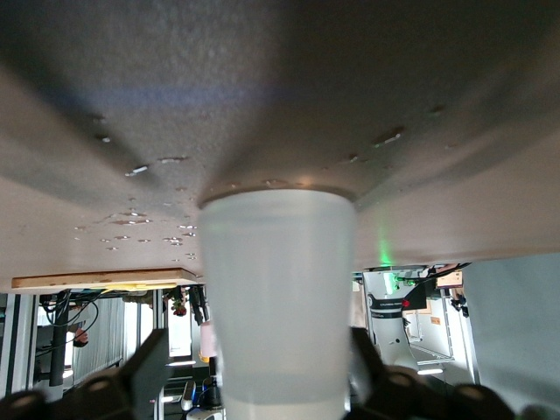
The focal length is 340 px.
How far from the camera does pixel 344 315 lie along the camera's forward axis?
0.446ft

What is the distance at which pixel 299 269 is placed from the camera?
124 mm

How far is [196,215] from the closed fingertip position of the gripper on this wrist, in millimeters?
65

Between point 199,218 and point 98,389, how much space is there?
0.072m

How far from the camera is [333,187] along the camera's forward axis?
0.425 ft

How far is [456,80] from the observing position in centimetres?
6.3

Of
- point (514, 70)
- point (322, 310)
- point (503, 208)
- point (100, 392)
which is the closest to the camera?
point (514, 70)

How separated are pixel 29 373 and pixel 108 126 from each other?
90.5 centimetres

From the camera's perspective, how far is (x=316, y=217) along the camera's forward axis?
0.418 feet

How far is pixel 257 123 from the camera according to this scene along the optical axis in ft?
0.245

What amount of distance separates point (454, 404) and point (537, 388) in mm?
1985

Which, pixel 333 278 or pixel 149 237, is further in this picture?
pixel 149 237

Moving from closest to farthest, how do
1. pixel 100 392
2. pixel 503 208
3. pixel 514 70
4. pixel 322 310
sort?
pixel 514 70 → pixel 100 392 → pixel 322 310 → pixel 503 208

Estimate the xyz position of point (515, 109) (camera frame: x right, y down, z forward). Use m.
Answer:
(0.053, -0.023, 0.075)

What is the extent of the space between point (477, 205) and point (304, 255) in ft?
0.376

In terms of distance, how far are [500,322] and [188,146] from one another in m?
2.136

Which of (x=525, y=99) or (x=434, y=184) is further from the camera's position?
(x=434, y=184)

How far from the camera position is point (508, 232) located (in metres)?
0.323

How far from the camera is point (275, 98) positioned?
0.213 ft

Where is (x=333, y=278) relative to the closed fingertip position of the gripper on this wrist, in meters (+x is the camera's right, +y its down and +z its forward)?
(0.031, -0.034, -0.034)

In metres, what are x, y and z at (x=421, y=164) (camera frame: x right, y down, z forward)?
(0.045, -0.015, 0.109)

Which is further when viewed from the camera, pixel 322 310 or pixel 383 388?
pixel 322 310

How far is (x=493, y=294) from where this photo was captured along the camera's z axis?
1.812 meters

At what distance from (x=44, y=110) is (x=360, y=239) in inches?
10.60

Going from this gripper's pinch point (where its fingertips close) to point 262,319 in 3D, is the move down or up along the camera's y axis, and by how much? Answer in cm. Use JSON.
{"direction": "up", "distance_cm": 2.0}

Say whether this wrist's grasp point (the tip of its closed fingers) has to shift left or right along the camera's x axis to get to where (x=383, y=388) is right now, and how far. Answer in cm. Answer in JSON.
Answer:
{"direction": "right", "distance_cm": 4.2}

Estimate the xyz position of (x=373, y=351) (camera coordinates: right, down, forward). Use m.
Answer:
(0.034, 0.052, 0.126)
